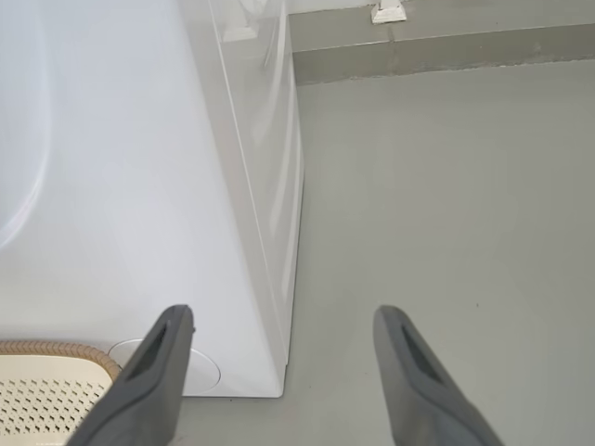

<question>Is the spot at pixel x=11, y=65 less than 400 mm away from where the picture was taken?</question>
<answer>Yes</answer>
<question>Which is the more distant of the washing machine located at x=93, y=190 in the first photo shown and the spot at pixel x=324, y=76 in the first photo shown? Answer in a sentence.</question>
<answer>Of the two, the washing machine located at x=93, y=190 in the first photo shown and the spot at pixel x=324, y=76 in the first photo shown, the farther is the spot at pixel x=324, y=76 in the first photo shown.</answer>
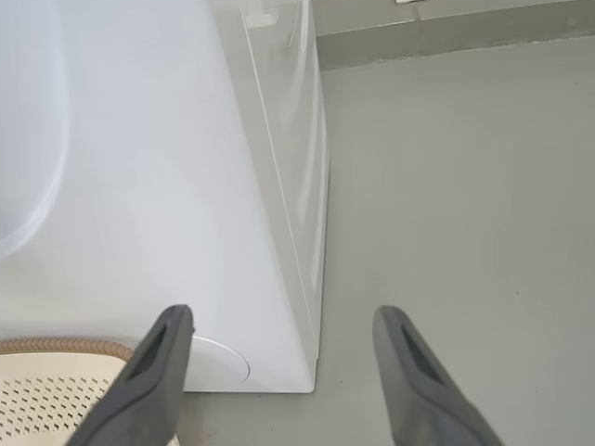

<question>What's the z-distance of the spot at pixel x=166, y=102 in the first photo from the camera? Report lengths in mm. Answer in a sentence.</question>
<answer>The photo places the spot at pixel x=166, y=102 in the first photo at a depth of 249 mm.</answer>
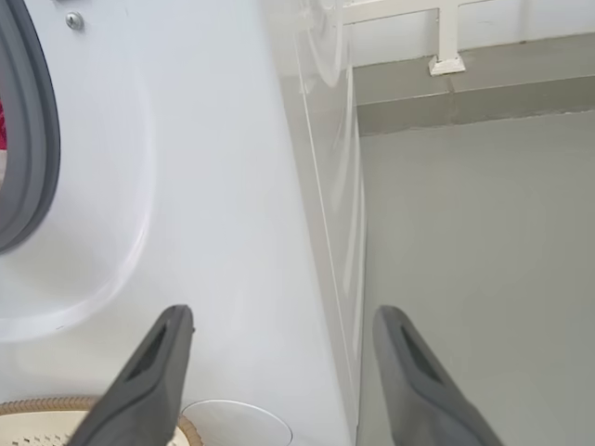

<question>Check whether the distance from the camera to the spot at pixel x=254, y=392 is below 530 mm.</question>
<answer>Yes</answer>
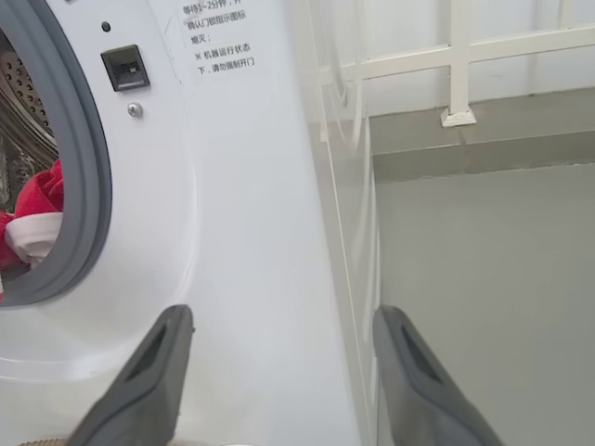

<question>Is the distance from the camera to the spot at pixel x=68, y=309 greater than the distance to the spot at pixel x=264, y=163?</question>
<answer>Yes</answer>
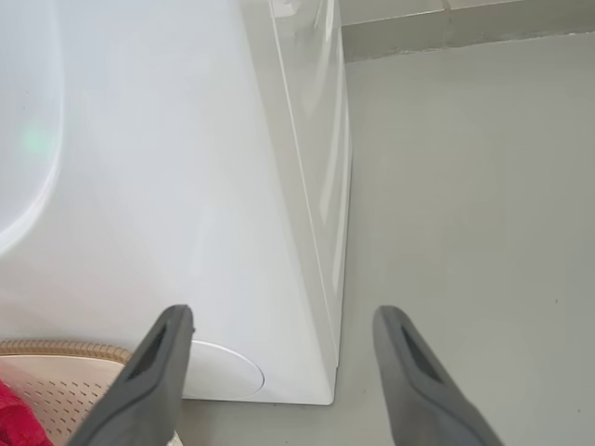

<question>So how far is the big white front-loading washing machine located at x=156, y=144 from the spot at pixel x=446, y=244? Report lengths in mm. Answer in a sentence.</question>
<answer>From the big white front-loading washing machine located at x=156, y=144 to the spot at pixel x=446, y=244 it is 441 mm.</answer>
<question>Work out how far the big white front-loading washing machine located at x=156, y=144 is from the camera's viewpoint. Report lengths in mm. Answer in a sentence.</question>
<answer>From the viewpoint of this photo, the big white front-loading washing machine located at x=156, y=144 is 234 mm away.</answer>
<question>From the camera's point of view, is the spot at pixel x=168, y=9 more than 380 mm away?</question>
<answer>No</answer>
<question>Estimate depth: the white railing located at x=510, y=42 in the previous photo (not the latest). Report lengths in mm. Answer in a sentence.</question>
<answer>By my estimate, the white railing located at x=510, y=42 in the previous photo (not the latest) is 1078 mm from the camera.</answer>
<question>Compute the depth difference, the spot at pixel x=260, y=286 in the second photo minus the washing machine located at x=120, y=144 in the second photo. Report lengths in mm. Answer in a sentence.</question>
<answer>Measured from the camera, the spot at pixel x=260, y=286 in the second photo sits behind the washing machine located at x=120, y=144 in the second photo by 74 mm.</answer>
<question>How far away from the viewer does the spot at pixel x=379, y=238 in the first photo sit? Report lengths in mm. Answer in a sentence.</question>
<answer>The distance between the lens and the spot at pixel x=379, y=238 in the first photo is 677 mm.</answer>
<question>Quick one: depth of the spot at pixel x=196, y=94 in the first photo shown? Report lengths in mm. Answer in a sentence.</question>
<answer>The spot at pixel x=196, y=94 in the first photo shown lies at roughly 247 mm from the camera.</answer>
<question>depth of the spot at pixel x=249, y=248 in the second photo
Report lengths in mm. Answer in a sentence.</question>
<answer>The estimated depth of the spot at pixel x=249, y=248 in the second photo from the camera is 310 mm.</answer>
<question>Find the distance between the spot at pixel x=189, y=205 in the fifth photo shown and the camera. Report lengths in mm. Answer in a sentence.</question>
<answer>The spot at pixel x=189, y=205 in the fifth photo shown has a depth from the camera of 259 mm.</answer>
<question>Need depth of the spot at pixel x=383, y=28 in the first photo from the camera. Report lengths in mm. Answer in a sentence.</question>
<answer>Seen from the camera, the spot at pixel x=383, y=28 in the first photo lies at a depth of 1094 mm.</answer>
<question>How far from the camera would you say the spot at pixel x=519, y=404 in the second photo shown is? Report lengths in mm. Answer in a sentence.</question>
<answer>The camera is separated from the spot at pixel x=519, y=404 in the second photo shown by 441 mm.</answer>
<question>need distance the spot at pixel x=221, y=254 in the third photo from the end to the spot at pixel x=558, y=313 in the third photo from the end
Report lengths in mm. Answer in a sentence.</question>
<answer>Measured point to point, the spot at pixel x=221, y=254 in the third photo from the end and the spot at pixel x=558, y=313 in the third photo from the end are 494 mm apart.</answer>
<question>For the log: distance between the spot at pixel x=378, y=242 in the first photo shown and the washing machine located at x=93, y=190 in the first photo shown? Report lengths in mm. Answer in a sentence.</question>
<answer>From the spot at pixel x=378, y=242 in the first photo shown to the washing machine located at x=93, y=190 in the first photo shown it is 457 mm.</answer>
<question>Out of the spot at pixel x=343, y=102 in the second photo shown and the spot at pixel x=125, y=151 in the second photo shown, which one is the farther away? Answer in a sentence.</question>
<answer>Of the spot at pixel x=343, y=102 in the second photo shown and the spot at pixel x=125, y=151 in the second photo shown, the one farther from the camera is the spot at pixel x=343, y=102 in the second photo shown.</answer>
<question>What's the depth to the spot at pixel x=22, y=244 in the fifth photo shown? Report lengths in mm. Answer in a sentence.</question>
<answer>The scene depth at the spot at pixel x=22, y=244 in the fifth photo shown is 298 mm.</answer>
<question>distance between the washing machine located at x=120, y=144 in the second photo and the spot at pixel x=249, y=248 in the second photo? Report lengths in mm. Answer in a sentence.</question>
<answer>The washing machine located at x=120, y=144 in the second photo and the spot at pixel x=249, y=248 in the second photo are 104 mm apart.</answer>
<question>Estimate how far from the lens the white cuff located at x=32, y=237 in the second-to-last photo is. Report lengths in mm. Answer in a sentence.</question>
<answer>Relative to the camera, the white cuff located at x=32, y=237 in the second-to-last photo sits at a depth of 366 mm.</answer>
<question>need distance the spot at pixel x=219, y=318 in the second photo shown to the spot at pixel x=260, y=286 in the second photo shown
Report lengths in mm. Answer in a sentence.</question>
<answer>Measured in 3D, the distance from the spot at pixel x=219, y=318 in the second photo shown to the spot at pixel x=260, y=286 in the second photo shown is 58 mm.</answer>
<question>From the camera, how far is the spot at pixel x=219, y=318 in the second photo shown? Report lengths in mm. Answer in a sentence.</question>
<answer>The range from the camera to the spot at pixel x=219, y=318 in the second photo shown is 367 mm.</answer>
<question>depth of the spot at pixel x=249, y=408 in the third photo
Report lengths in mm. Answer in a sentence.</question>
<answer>The photo places the spot at pixel x=249, y=408 in the third photo at a depth of 400 mm.</answer>
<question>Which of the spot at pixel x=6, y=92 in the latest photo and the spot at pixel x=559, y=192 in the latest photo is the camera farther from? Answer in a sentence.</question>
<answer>In terms of distance to the camera, between the spot at pixel x=6, y=92 in the latest photo and the spot at pixel x=559, y=192 in the latest photo the larger belongs to the spot at pixel x=559, y=192 in the latest photo.</answer>
